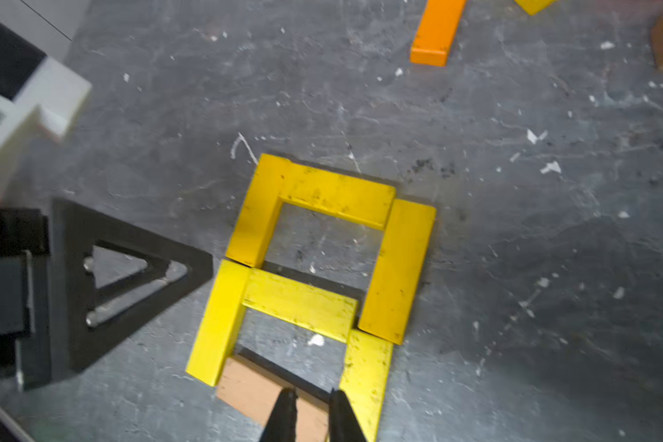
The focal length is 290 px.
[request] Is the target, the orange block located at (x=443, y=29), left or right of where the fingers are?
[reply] Right
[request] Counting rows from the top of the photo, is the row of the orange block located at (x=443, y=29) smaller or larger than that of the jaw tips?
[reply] Smaller
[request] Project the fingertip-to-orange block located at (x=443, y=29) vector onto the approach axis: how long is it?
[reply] 20.8 cm
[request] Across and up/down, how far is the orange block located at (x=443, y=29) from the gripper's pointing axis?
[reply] Right by 9.7 cm and up by 11.9 cm
